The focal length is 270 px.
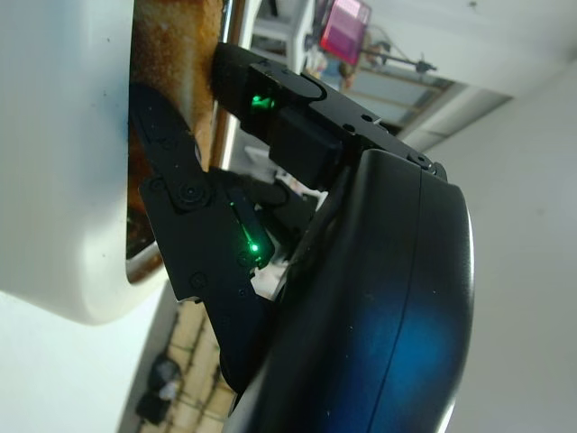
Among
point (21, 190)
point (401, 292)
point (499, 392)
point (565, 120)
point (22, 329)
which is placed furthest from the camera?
point (565, 120)

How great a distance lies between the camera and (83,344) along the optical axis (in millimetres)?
370

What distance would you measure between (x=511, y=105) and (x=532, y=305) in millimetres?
2556

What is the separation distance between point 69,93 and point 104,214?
0.038 m

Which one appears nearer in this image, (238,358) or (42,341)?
(238,358)

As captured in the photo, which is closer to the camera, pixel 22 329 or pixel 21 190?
pixel 21 190

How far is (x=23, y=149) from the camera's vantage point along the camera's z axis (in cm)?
7.5

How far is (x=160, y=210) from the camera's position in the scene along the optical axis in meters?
0.077

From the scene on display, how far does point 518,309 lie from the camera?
240.9 cm

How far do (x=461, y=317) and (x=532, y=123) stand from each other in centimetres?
427.6

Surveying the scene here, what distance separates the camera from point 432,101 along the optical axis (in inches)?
164.79

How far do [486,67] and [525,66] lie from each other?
15.69 inches

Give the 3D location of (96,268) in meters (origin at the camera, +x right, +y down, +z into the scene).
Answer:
(-0.065, 0.019, 0.095)

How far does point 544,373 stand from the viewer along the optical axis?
2.082 metres

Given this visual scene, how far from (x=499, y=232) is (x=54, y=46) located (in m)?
3.679

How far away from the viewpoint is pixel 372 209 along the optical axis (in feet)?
0.210

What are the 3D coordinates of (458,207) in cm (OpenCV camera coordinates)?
(4.6, -0.1, 7.0)

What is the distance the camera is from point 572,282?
215.9 centimetres

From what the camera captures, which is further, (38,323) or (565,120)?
(565,120)

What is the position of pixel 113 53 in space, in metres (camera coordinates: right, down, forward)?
(-0.045, -0.043, 0.073)

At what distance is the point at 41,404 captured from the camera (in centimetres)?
31.6

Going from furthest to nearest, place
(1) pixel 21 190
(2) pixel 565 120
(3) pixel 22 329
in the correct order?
(2) pixel 565 120 > (3) pixel 22 329 > (1) pixel 21 190

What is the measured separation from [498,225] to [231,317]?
369.6 cm
